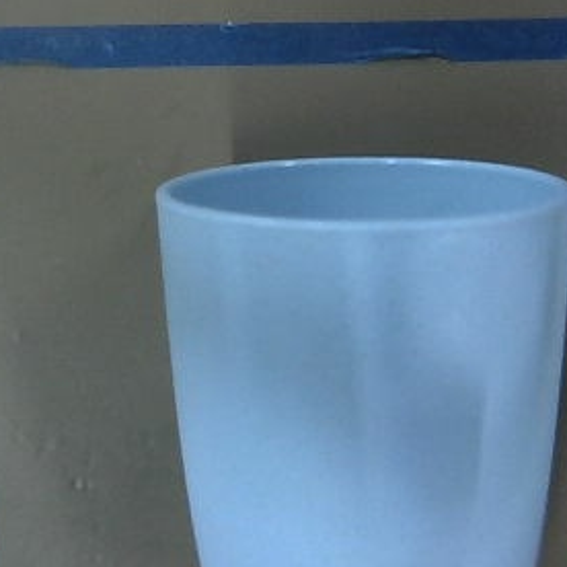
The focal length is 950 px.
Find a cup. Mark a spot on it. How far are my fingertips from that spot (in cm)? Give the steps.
Where the fingertips would meet: pixel (279, 502), depth ~ 16.0 cm
Cup: pixel (364, 309), depth ~ 15.5 cm
Forward = object depth - fingertip depth = 15.5 - 16.0 = -0.5 cm
Right of the fingertips ~ 1.3 cm
Down from the fingertips ~ -3.3 cm
Distance = sqrt(forward**2 + right**2 + down**2) = sqrt((-0.5)**2 + 1.3**2 + (-3.3)**2) = 3.6 cm
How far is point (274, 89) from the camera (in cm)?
22.2
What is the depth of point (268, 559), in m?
0.168
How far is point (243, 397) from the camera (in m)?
0.165
